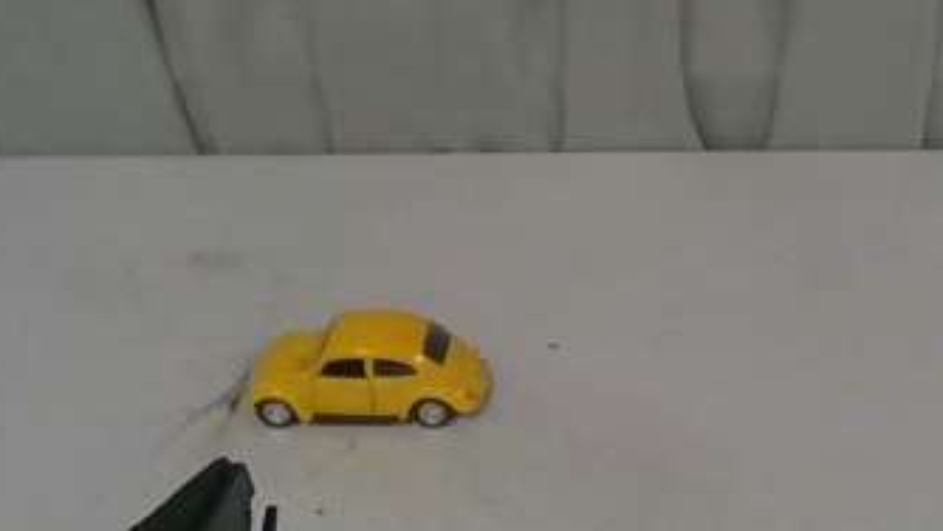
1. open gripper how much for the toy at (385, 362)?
About 2 in.
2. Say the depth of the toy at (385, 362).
Roughly 18 in from the viewpoint.
